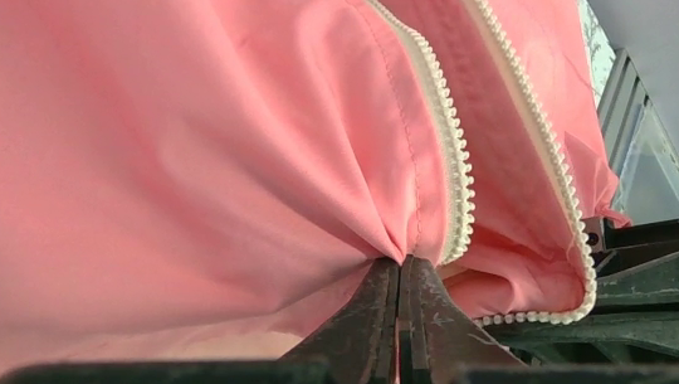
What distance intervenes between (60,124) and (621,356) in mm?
187

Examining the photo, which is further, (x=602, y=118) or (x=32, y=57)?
(x=602, y=118)

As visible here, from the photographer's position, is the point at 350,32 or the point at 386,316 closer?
the point at 386,316

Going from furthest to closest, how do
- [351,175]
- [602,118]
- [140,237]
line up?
[602,118] > [140,237] > [351,175]

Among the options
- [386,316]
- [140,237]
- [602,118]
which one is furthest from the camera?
[602,118]

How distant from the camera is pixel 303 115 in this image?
0.141m

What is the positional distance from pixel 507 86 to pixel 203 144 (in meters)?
0.083

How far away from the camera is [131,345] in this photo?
16.7cm

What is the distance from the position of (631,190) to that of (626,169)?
0.026 metres

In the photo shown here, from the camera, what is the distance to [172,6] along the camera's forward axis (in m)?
0.144

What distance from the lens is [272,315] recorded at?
6.21 inches

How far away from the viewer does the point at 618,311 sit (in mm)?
164

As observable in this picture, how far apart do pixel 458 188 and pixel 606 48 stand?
545 mm

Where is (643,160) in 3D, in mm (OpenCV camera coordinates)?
(360, -38, 598)

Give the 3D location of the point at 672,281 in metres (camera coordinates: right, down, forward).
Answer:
(0.107, 0.029, 0.161)

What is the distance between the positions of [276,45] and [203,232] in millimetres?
53

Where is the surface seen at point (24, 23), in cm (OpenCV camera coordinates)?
(-8.6, -4.6, 16.2)

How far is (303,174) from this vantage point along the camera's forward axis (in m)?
0.135

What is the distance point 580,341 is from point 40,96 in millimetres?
172

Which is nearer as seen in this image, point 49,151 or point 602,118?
point 49,151

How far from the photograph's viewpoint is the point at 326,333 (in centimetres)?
9.1

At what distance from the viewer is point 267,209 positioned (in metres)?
0.142

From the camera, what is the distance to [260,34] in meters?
0.150
